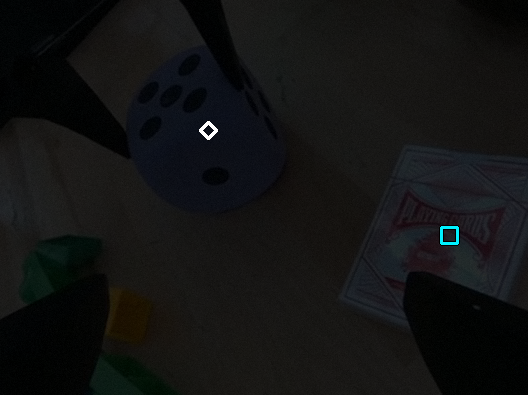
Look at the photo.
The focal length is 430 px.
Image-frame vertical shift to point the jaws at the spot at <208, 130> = up
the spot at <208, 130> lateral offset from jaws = 1.4 cm to the left
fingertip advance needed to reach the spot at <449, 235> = 8.5 cm
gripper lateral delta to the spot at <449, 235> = 9.7 cm to the right
